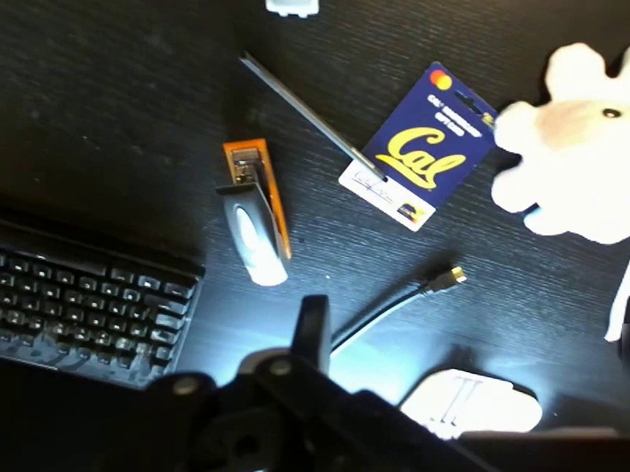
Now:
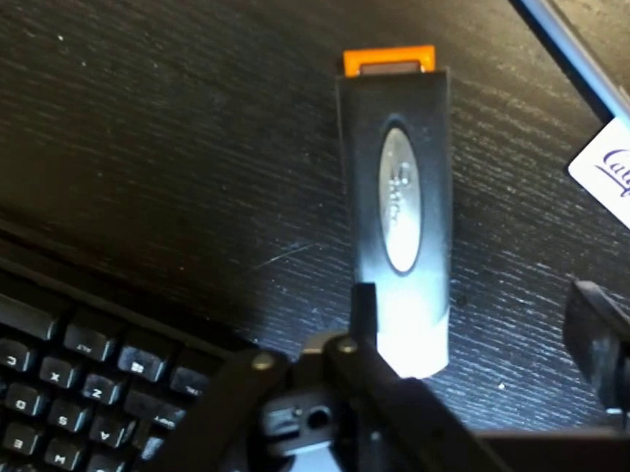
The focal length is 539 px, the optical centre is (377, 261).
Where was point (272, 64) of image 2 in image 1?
[190, 143]
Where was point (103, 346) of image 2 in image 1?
[129, 276]
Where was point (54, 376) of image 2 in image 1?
[108, 291]
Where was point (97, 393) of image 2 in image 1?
[130, 297]
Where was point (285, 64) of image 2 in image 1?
[197, 143]
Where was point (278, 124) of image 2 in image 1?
[197, 168]
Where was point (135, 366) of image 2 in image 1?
[146, 284]
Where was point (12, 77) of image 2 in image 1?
[63, 155]
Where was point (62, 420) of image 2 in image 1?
[115, 310]
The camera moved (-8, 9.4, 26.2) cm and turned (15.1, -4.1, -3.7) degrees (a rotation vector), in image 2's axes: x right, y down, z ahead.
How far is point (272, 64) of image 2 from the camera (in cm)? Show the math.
In image 1: (190, 143)
Lens distortion: small
With the camera's turn undone = (190, 143) rotated by (-15.1, 4.1, 3.7) degrees = (239, 278)
Shift in y = 278 − 64 = 214 px
Pixels from centre = 278 − 261 = 17 px
Depth = (focal length × move down − pixels from centre × move ahead) ÷ shift = (539 × 9.4 − 17 × 26.2) ÷ 214 = (5066.6 − 445.4) ÷ 214 = 4621.2 ÷ 214 = 21.6 cm
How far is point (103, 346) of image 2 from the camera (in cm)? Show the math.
In image 1: (129, 276)
Lens distortion: small
With the camera's turn undone = (129, 276) rotated by (-15.1, 4.1, 3.7) degrees = (161, 405)
Shift in y = 405 − 346 = 59 px
Pixels from centre = 405 − 261 = 144 px
Depth = (focal length × move down − pixels from centre × move ahead) ÷ shift = (539 × 9.4 − 144 × 26.2) ÷ 59 = (5066.6 − 3772.8) ÷ 59 = 1293.8 ÷ 59 = 21.9 cm
